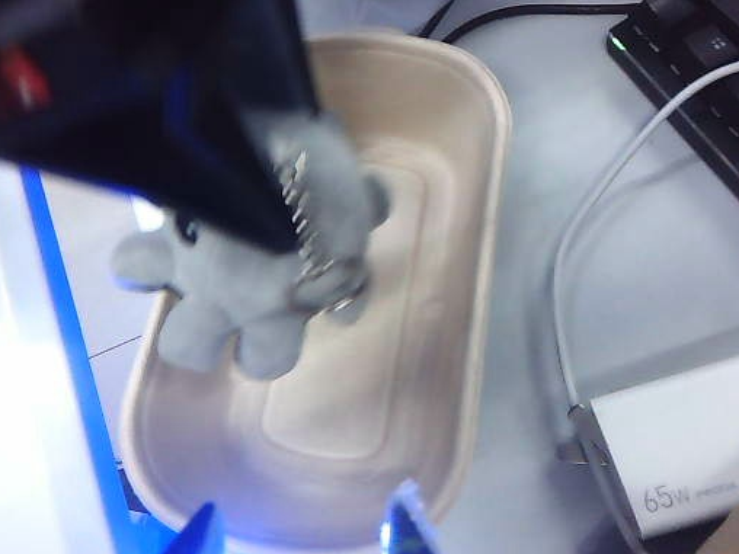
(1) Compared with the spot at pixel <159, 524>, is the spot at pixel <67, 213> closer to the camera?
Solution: No
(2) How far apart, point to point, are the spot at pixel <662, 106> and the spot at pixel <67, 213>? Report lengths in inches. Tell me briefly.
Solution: ~10.5in
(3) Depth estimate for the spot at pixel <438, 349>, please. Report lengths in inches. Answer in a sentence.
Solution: It's roughly 10.0in from the lens.
